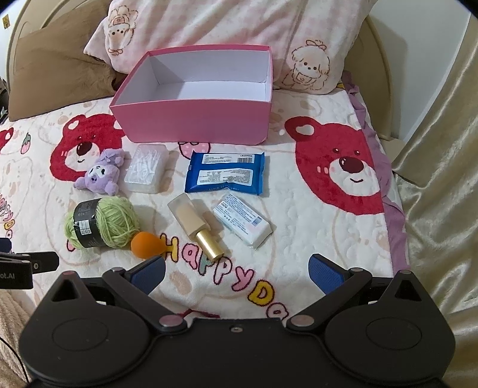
1. I need the length of the blue wipes packet located at (x=239, y=173). In m, please. Use a full sentence.
Judging from the image, the blue wipes packet located at (x=239, y=173) is about 0.126m long.
2. Give me the range from the camera to the blue wipes packet located at (x=239, y=173). In m, please. Use a full sentence.
The depth at the blue wipes packet located at (x=239, y=173) is 0.354m.
3. Estimate the camera's range to the orange egg located at (x=146, y=245). In m, please. Use a full sentence.
The estimated depth of the orange egg located at (x=146, y=245) from the camera is 0.295m.
